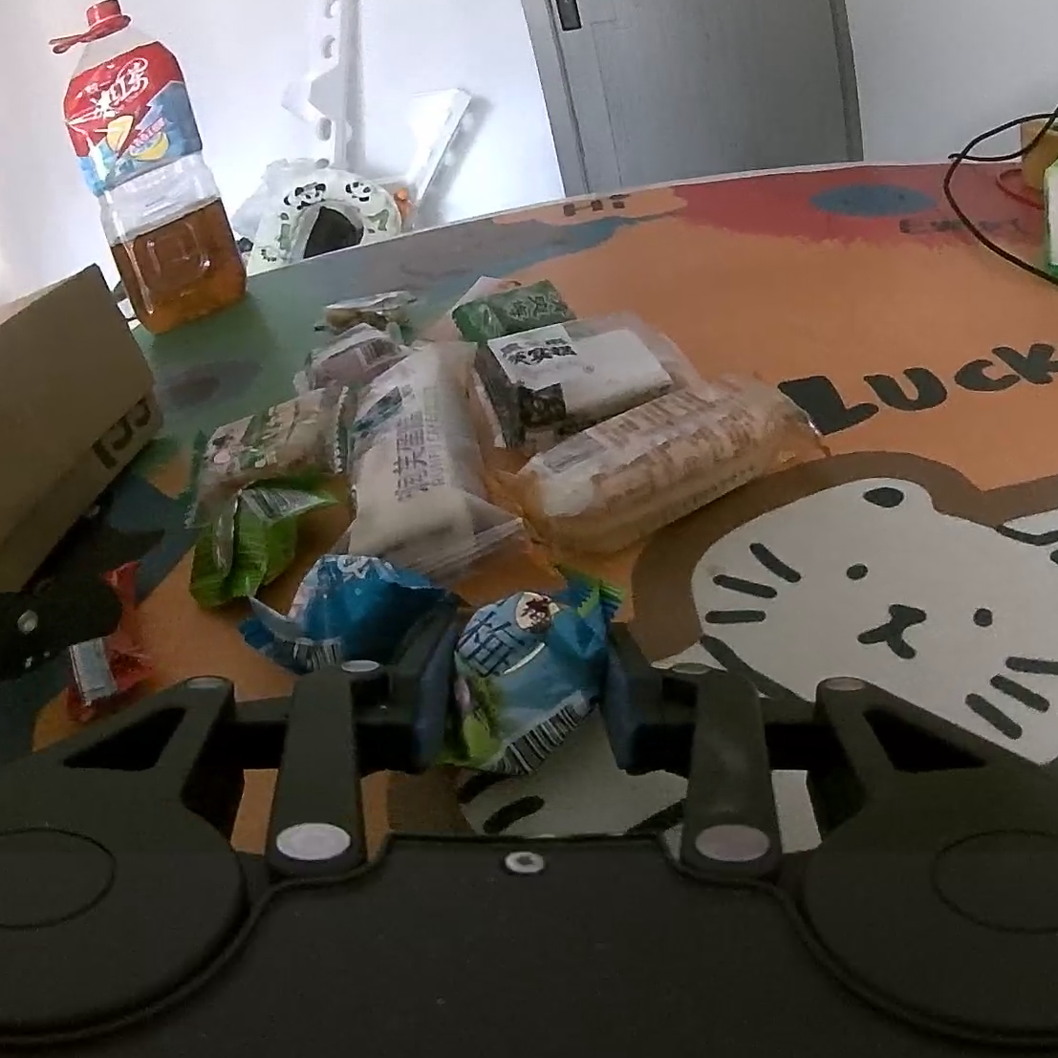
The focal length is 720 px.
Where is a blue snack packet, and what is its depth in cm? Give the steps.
Position in the image: (529, 682)
Endpoints: (506, 774), (544, 595)
Size in pixels = sqrt((544 - 506)^2 + (774 - 595)^2) = 183 px
Physical size: about 3.3 cm
Depth = focal length * physical size / size in pixels = 720 * 3.3 / 183 = 13.0 cm
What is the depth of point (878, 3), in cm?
129.8
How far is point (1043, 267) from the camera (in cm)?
30.4
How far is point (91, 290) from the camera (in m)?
0.30
